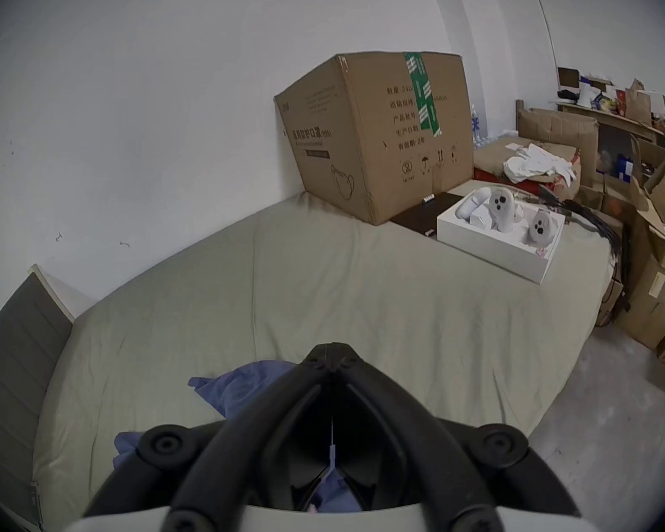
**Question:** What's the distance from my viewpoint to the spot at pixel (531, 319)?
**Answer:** 0.316m

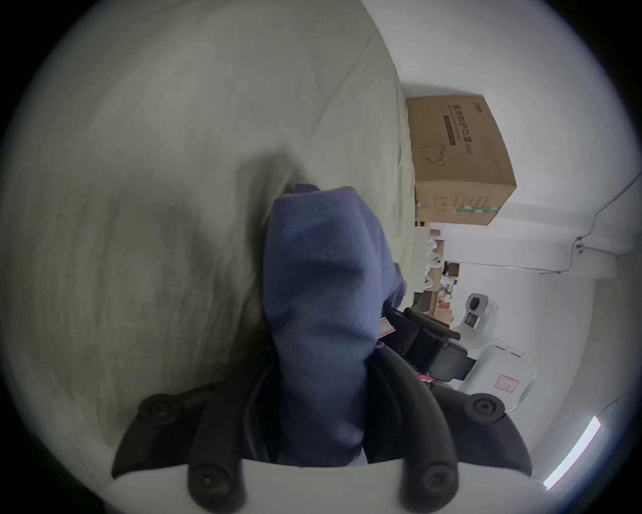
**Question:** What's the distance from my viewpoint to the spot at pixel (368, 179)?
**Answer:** 0.181m

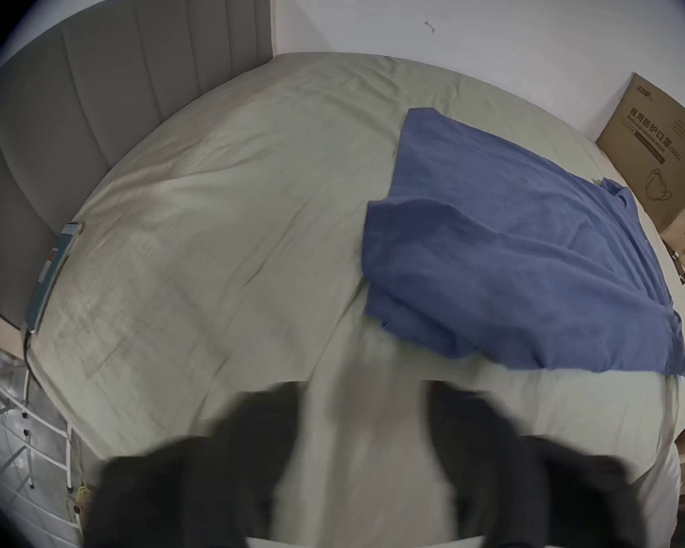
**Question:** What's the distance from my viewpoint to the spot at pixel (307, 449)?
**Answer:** 0.113m

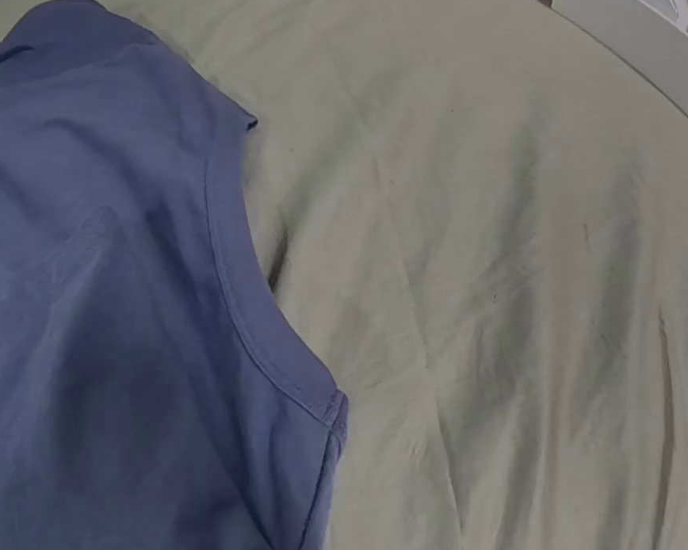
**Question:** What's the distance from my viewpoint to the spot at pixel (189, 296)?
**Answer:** 0.190m

